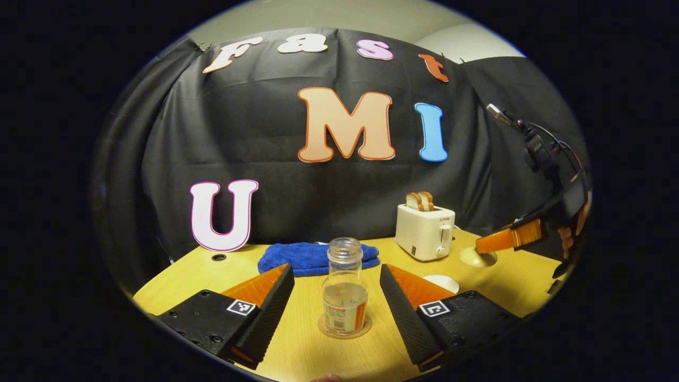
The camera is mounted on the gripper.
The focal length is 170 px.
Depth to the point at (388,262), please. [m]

0.439 m

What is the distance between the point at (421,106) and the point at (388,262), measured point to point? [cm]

70.8 cm

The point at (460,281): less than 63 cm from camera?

Yes

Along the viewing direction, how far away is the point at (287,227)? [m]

0.584 m

